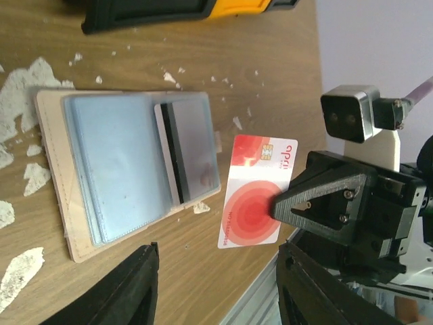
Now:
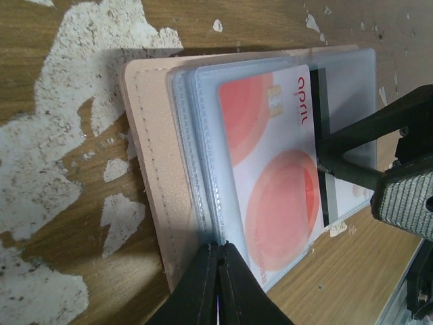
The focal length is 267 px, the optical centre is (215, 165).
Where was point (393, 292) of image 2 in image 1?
[265, 267]
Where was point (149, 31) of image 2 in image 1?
[56, 82]
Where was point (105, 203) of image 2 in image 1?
[27, 167]
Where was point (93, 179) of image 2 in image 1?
[20, 154]
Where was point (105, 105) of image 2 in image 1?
[29, 117]
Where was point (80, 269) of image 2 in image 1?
[10, 200]
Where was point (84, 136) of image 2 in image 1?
[17, 132]
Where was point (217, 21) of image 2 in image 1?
[98, 77]
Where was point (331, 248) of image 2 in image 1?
[196, 221]
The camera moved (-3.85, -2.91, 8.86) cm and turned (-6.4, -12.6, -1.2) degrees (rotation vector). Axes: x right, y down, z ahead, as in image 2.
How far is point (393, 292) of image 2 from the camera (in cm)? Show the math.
Match in image 1: (265, 267)
Lens distortion: small
Corrected for the turn = (265, 267) rotated by (6.4, 12.6, 1.2) degrees = (324, 241)
Shift in x = 324 - 393 = -69 px
Pixels from centre = 324 - 215 = 109 px
Depth = (focal length · move right - pixels from centre · move ahead) / shift = (267 · (-3.85) - 109 · 8.86) / (-69) = (-1027.95 - 965.74) / (-69) = -1993.69 / (-69) = 28.9 cm
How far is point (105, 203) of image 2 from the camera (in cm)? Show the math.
Match in image 1: (27, 167)
Lens distortion: small
Corrected for the turn = (27, 167) rotated by (6.4, 12.6, 1.2) degrees = (104, 136)
Shift in y = 136 - 203 = -67 px
Pixels from centre = 136 - 165 = -29 px
Depth = (focal length · move down - pixels from centre · move ahead) / shift = (267 · (-2.91) - (-29) · 8.86) / (-67) = (-776.97 - (-256.94)) / (-67) = -520.03 / (-67) = 7.8 cm
